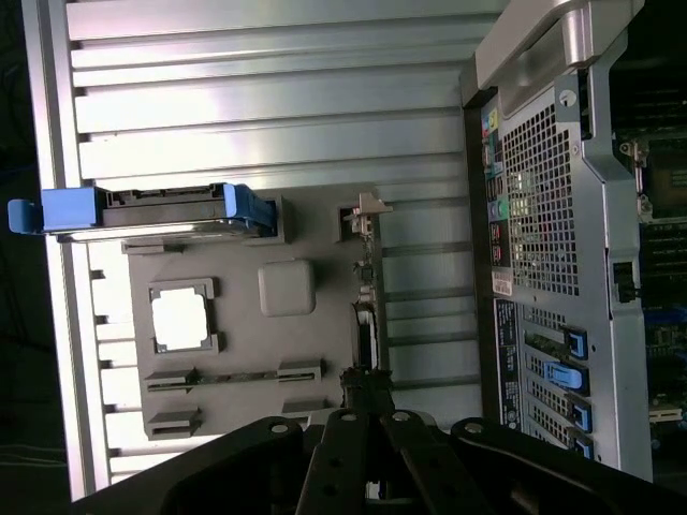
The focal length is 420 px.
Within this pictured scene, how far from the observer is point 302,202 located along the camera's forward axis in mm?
366

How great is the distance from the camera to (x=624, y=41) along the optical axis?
0.712ft

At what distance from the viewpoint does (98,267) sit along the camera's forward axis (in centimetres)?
37.1

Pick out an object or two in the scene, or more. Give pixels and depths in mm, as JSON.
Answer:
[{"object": "pc case", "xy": [547, 215], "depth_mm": 259}, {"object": "gray tray", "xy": [312, 355], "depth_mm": 369}, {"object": "bracket", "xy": [370, 203], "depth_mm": 246}, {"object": "square silver chip", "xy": [180, 323], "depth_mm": 350}, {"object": "gpu", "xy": [373, 323], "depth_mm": 292}, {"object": "slim green memory stick", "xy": [231, 376], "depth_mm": 359}]

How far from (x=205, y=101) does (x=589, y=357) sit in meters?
0.348

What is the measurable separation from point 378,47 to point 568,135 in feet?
0.654

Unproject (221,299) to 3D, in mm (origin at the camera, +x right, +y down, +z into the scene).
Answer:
(-104, 32, 365)

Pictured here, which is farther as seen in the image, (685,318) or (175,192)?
(685,318)

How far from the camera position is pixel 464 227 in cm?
37.1

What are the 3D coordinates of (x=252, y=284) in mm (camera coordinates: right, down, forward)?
(-77, 19, 365)

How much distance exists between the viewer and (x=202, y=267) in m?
0.364

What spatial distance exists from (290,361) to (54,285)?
0.219 m

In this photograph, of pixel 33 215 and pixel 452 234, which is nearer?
pixel 33 215

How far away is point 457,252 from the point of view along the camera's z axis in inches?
14.64

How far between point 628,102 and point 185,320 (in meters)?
0.412

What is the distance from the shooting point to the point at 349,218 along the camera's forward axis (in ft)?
1.025

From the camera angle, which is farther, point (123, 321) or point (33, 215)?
point (123, 321)

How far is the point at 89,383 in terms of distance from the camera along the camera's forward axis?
0.372 meters
